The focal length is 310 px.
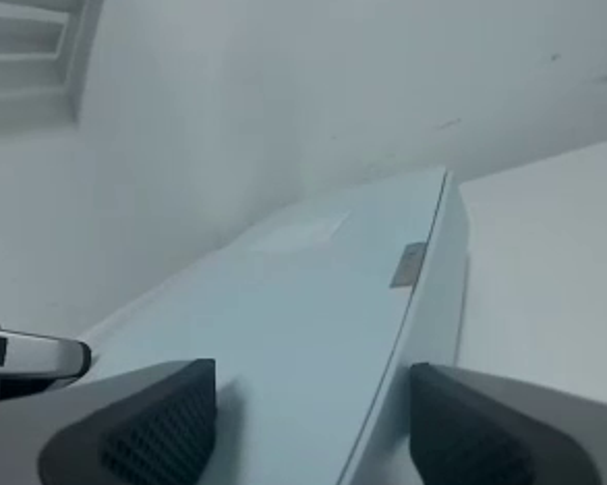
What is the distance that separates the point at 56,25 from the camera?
0.958m

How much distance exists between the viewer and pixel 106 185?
121.2 cm

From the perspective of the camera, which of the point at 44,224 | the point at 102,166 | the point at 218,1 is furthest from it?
the point at 102,166

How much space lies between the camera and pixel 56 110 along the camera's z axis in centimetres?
107.9

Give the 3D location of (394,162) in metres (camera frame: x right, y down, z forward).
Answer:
(0.226, -0.195, 0.740)

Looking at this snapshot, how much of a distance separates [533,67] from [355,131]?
44.0cm

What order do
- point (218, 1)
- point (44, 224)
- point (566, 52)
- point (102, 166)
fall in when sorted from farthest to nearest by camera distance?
point (102, 166)
point (44, 224)
point (218, 1)
point (566, 52)

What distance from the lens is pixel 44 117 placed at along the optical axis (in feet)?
3.392

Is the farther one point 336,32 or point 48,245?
point 48,245

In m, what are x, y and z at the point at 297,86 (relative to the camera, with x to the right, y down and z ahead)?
(-0.015, -0.403, 0.746)

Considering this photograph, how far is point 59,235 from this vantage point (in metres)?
1.053

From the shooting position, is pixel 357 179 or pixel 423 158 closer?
pixel 423 158

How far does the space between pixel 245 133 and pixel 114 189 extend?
28.59 inches

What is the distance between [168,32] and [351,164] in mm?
713

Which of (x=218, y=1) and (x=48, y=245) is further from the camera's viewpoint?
(x=48, y=245)

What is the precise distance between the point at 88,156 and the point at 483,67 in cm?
149.3

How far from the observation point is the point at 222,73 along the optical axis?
31.71 inches

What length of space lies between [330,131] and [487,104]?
0.383 m

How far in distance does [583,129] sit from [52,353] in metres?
0.920

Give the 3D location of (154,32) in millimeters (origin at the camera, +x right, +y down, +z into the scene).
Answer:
(-487, -677, 827)

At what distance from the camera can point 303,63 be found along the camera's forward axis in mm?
715

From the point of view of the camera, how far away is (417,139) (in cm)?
69.6

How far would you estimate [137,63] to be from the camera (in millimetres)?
899
